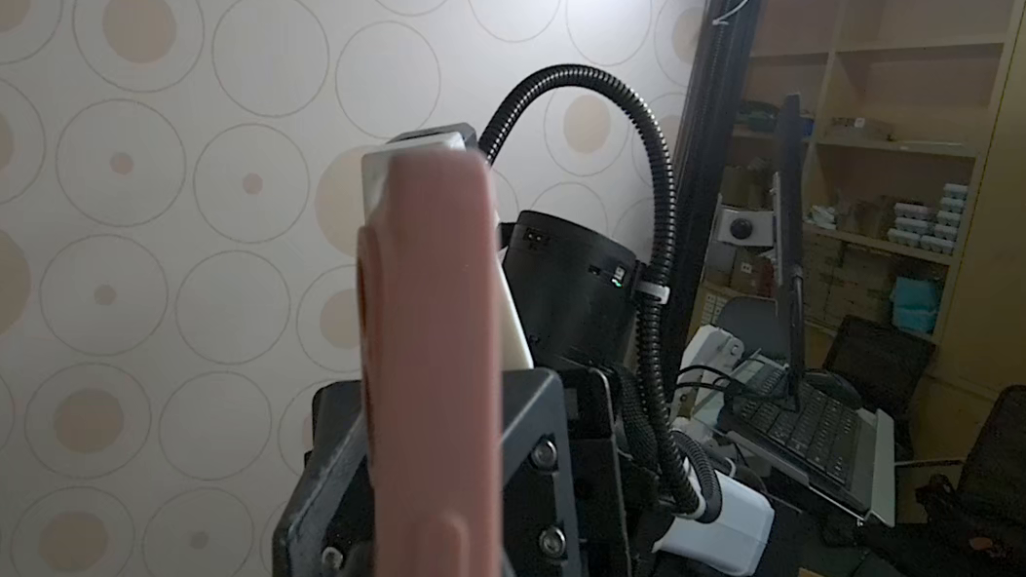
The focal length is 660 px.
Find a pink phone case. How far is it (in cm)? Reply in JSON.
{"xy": [425, 241], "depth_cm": 6.2}
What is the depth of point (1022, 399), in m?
2.275
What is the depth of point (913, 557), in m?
2.112
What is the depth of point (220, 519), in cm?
64.8
